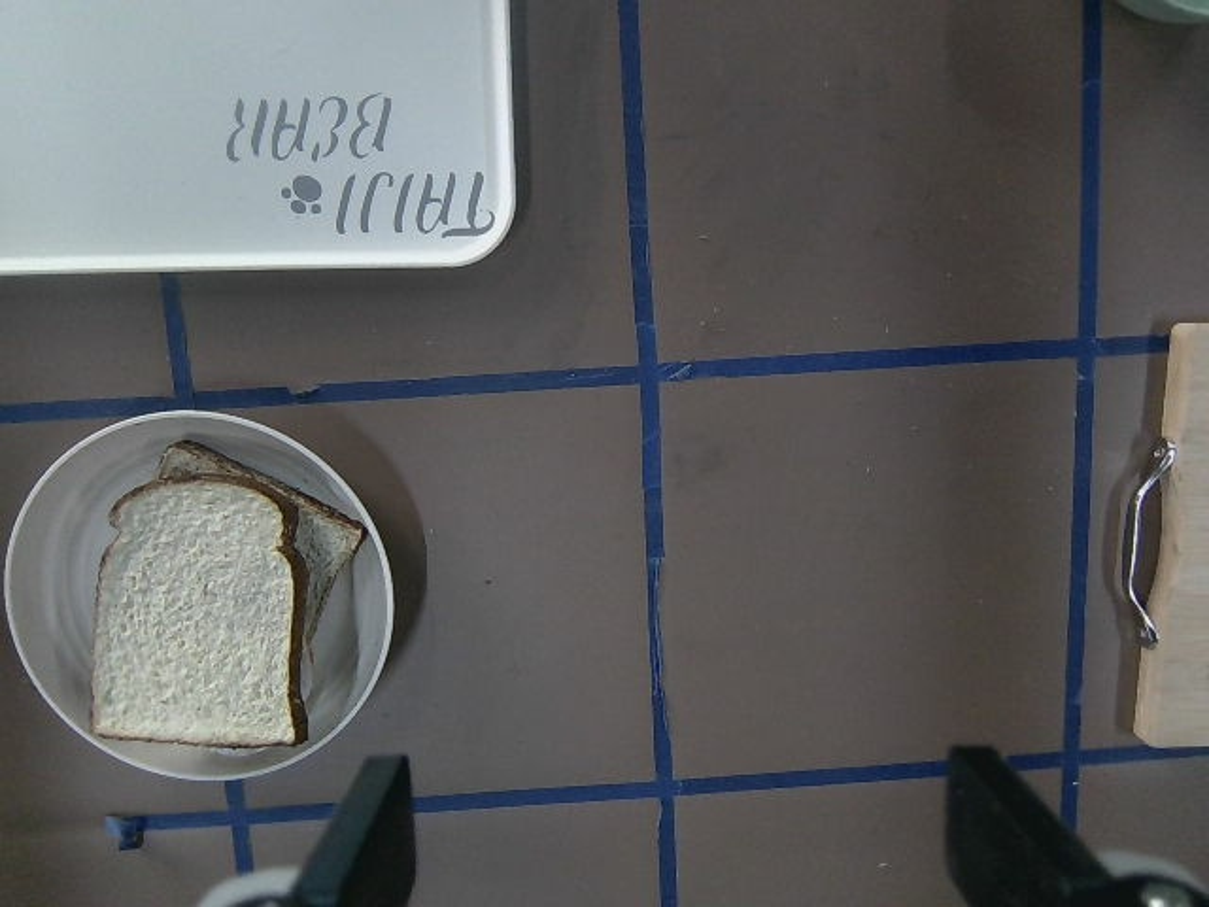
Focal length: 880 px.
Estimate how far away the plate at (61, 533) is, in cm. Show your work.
Physical size ≈ 19.6 cm
Edge pixels: (198, 412), (198, 779)
Size in the image = 779 - 412 = 367 px
Distance from the camera = focal length * physical size / size in the image = 880 * 19.6 / 367 = 47.0 cm
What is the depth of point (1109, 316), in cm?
46.8
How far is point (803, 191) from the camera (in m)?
0.453
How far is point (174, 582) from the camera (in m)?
0.436
